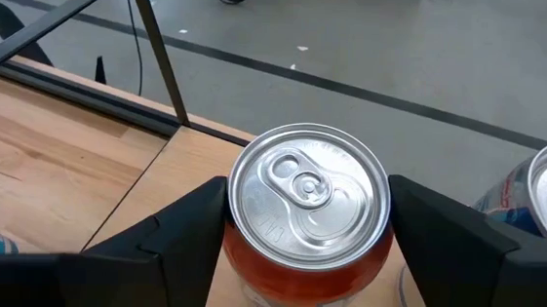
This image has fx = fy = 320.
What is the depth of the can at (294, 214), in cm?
10.3
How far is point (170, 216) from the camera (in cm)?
7.3
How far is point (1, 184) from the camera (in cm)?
28.9
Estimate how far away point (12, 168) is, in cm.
30.0
